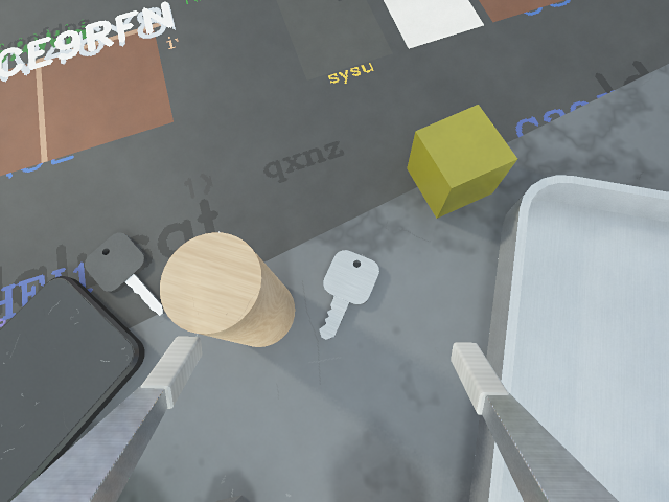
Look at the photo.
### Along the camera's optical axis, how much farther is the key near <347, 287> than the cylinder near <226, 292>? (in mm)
Approximately 61 mm

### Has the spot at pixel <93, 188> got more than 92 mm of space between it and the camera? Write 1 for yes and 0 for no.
1

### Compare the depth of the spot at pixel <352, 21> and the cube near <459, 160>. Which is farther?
The spot at pixel <352, 21>

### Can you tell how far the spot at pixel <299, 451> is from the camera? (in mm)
Approximately 163 mm

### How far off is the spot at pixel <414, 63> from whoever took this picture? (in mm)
Approximately 227 mm

